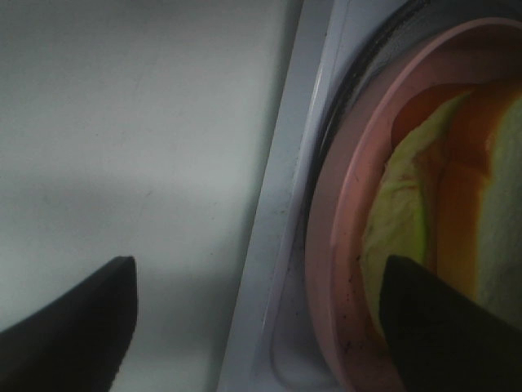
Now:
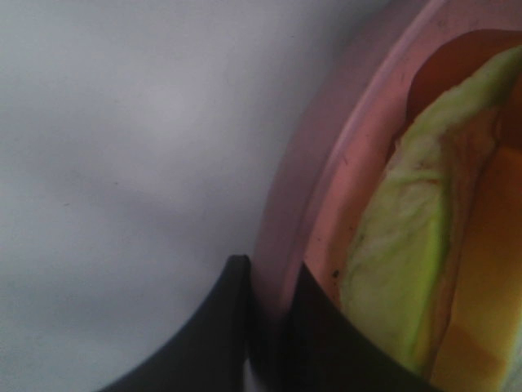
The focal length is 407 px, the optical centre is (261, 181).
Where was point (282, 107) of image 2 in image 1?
[125, 213]
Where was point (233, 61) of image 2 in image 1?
[50, 200]
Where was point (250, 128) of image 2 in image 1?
[102, 246]
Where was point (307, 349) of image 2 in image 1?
on the gripper
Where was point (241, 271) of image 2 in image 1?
on the gripper
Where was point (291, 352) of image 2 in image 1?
on the gripper
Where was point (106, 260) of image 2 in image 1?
out of view
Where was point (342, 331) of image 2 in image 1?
on the gripper
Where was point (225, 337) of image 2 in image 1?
on the gripper
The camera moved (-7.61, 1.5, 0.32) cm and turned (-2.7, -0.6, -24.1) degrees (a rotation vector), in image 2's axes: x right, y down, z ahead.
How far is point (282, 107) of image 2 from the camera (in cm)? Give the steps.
In image 1: (125, 213)
Lens distortion: small
With the camera's turn undone = (125, 213) rotated by (2.7, 0.6, 24.1) degrees = (132, 137)
Shift in x = 132 - 282 = -150 px
Pixels from centre = 132 - 261 = -129 px
Depth = (focal length * move right - pixels from centre * move ahead) / shift = (407 * (-7.61) - (-129) * 0.32) / (-150) = (-3097.27 - (-41.28)) / (-150) = -3055.99 / (-150) = 20.4 cm
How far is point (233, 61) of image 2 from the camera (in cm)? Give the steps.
In image 1: (50, 200)
Lens distortion: small
With the camera's turn undone = (50, 200) rotated by (2.7, 0.6, 24.1) degrees = (69, 95)
Shift in x = 69 - 233 = -164 px
Pixels from centre = 69 - 261 = -192 px
Depth = (focal length * move right - pixels from centre * move ahead) / shift = (407 * (-7.61) - (-192) * 0.32) / (-164) = (-3097.27 - (-61.44)) / (-164) = -3035.83 / (-164) = 18.5 cm
